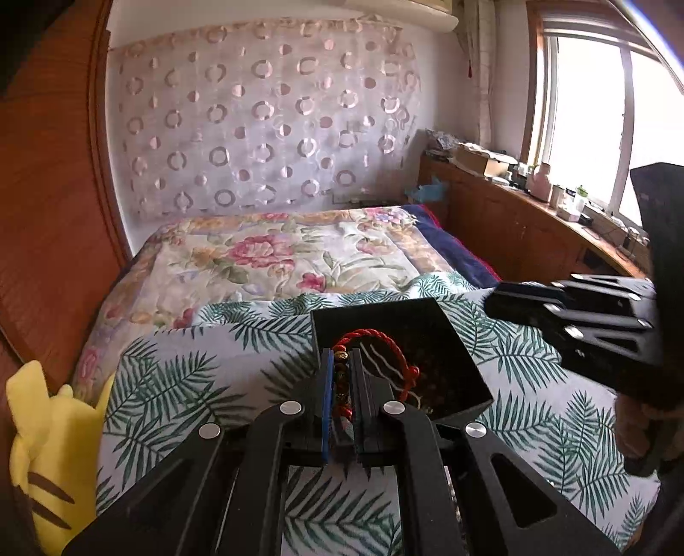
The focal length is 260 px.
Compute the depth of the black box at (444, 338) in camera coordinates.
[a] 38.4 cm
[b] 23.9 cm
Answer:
[b] 23.9 cm
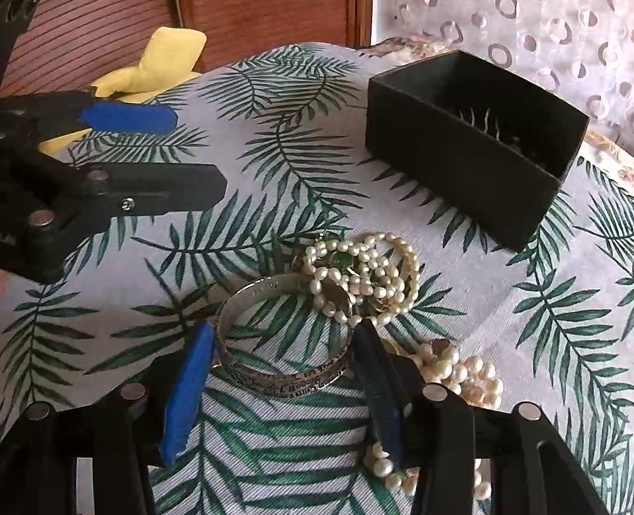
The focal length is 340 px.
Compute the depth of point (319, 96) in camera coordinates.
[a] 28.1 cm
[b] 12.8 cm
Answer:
[a] 28.1 cm
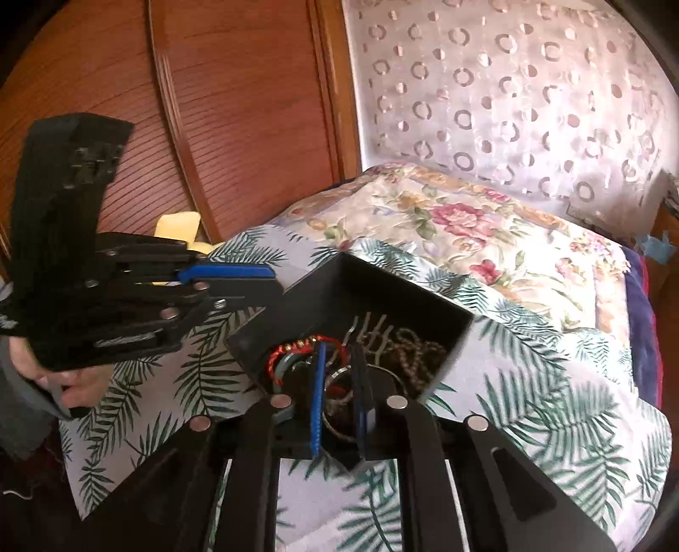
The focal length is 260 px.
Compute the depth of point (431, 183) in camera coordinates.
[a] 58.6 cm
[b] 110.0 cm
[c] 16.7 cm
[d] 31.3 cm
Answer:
[b] 110.0 cm
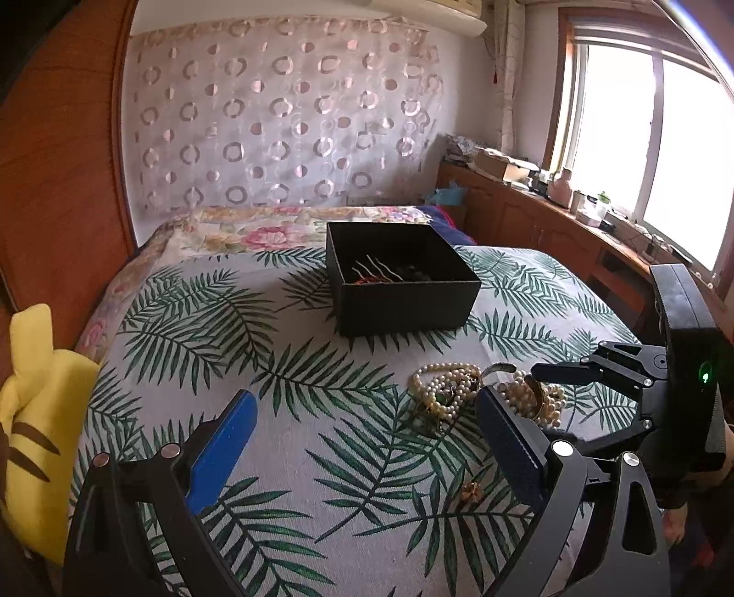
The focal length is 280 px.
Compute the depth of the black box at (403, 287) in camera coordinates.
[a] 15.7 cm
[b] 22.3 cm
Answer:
[b] 22.3 cm
